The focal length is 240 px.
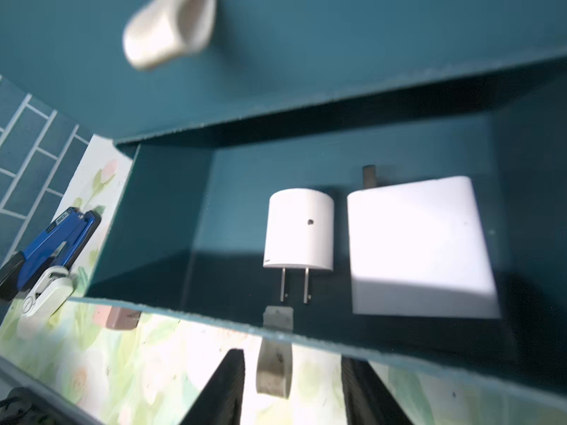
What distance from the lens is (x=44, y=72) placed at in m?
0.085

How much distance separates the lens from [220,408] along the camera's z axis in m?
0.063

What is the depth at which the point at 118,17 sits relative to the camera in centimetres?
6.5

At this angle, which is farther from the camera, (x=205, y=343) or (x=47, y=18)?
(x=205, y=343)

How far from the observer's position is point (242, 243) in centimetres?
16.7

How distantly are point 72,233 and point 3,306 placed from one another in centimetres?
24.4

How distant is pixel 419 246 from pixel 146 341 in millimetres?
290

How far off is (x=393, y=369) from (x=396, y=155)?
138 mm

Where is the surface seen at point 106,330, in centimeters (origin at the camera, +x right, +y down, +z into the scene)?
(-21.7, 13.5, 29.0)

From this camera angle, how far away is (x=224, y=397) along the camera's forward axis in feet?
0.219

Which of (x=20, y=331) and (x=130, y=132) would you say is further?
(x=20, y=331)

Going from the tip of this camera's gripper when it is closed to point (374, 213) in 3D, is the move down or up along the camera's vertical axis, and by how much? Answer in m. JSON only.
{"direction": "up", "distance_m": 0.052}

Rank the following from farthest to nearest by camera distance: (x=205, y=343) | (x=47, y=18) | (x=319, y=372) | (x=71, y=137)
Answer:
1. (x=71, y=137)
2. (x=205, y=343)
3. (x=319, y=372)
4. (x=47, y=18)

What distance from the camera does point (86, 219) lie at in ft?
1.232

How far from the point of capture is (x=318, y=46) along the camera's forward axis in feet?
0.206

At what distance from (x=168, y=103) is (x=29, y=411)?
15.07 inches

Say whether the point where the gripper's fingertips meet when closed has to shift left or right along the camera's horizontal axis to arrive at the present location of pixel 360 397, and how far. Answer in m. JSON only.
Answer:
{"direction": "right", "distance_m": 0.021}

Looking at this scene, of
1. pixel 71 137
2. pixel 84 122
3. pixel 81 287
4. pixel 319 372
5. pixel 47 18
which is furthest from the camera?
pixel 71 137

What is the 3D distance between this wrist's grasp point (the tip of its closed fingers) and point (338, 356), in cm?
10.9

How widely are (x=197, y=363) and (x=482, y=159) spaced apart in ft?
0.862

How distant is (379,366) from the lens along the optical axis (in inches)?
6.66

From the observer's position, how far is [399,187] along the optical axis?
10.5cm

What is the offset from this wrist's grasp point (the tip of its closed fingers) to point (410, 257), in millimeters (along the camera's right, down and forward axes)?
(50, -36, 1)

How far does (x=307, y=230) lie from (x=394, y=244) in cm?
3.9

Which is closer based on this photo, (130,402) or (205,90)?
(205,90)

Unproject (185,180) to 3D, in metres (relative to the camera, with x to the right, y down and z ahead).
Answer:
(-0.067, -0.021, 0.166)

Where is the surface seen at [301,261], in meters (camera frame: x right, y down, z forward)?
(0.009, 0.023, 0.116)
